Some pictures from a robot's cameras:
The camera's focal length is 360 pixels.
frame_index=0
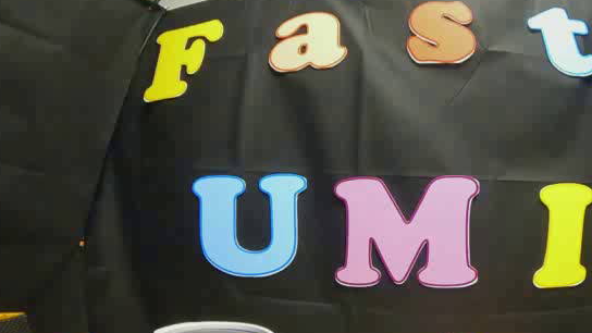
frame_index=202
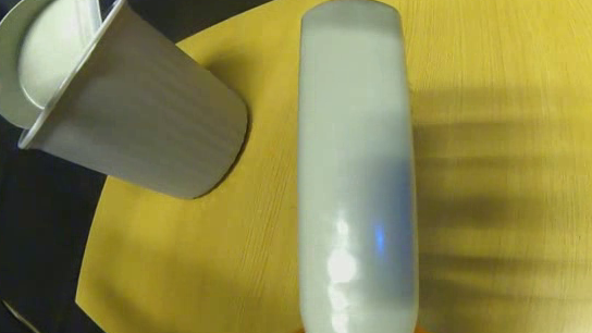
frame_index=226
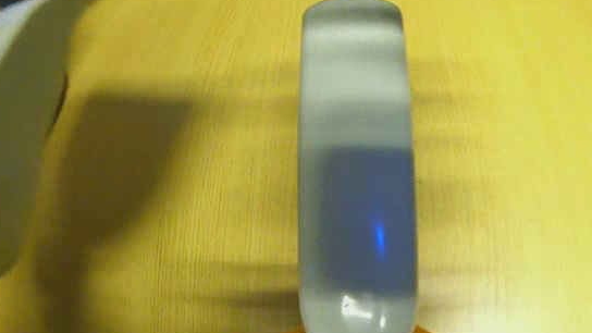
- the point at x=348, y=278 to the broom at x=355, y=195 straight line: 3 centimeters
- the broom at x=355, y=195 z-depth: 10 centimeters
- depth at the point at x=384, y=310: 9 centimeters
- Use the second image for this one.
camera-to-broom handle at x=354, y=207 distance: 9 centimeters
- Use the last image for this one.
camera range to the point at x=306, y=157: 11 centimeters
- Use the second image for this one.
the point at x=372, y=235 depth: 9 centimeters
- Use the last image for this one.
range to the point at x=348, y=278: 9 centimeters
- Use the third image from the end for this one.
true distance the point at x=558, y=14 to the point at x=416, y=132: 75 centimeters
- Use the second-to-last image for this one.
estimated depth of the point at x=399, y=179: 10 centimeters
